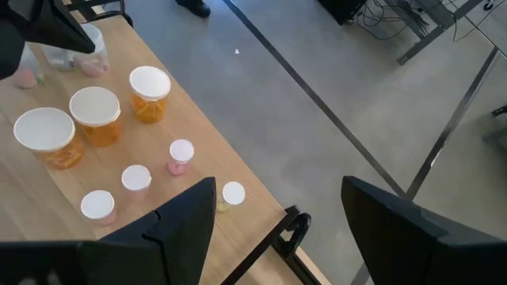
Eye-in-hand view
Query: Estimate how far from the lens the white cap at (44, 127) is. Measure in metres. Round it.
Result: 0.24 metres.
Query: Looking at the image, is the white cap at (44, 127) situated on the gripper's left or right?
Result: Left.
